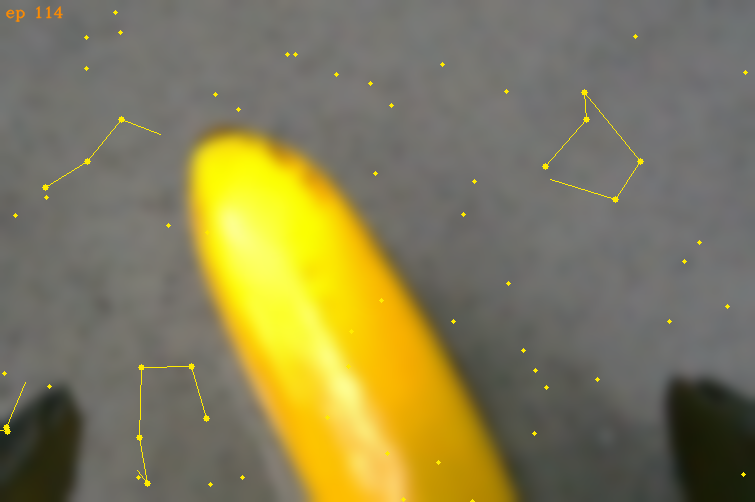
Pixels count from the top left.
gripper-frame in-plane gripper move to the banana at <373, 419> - 0.6 cm right; 1.8 cm down.
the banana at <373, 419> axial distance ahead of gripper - 1.6 cm.
